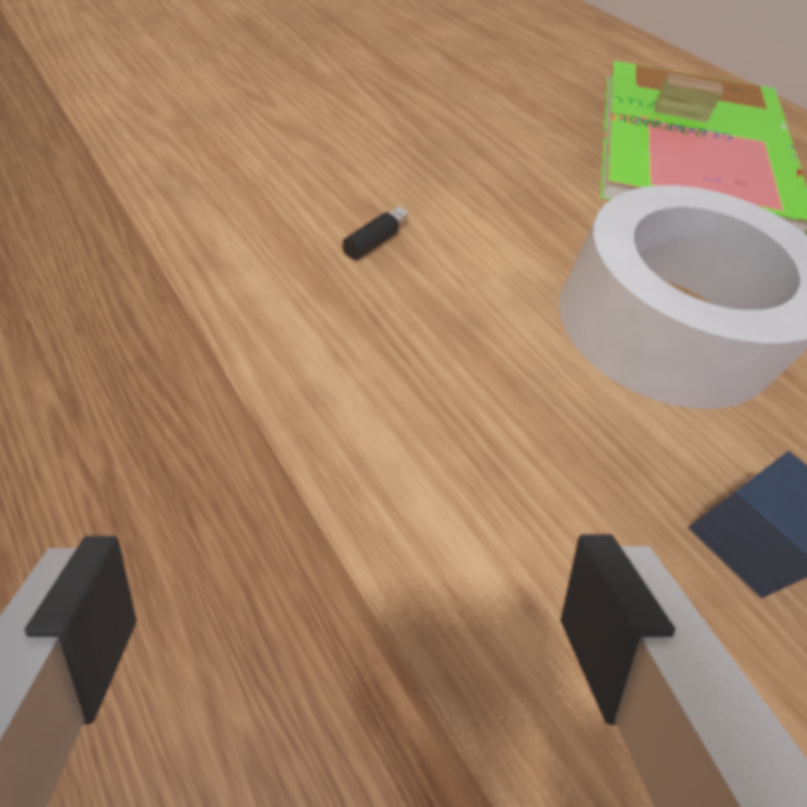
Which way and how far, horizontally and vertically, to line the fingers up with the roll of tape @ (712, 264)? Write numbers in words. Answer: right: two hundred three millimetres; up: four millimetres
How far do I need to slide sideways to line up with the cube @ (782, 525)? Write numbers in words. Answer: right: one hundred fifty-seven millimetres
What is the forward (approach-axis) distance from the jaw tips to the cube @ (782, 525)? Write numbers in words. Answer: ninety millimetres
what's the side-to-side gap from the fingers to the plug
Write numbers in words. Answer: right: sixteen millimetres
left shift needed to align gripper with the book? Yes or no? Answer: no
How far does the roll of tape lie from the point of view of this shot? Write numbers in words. Answer: three hundred nine millimetres
how far forward must the claw go to be level with the book
Write numbers in words. Answer: three hundred fifty-eight millimetres
Work out how far the gripper fingertips are from the spot at pixel (683, 488). Write numbers in words. Answer: two hundred fourteen millimetres
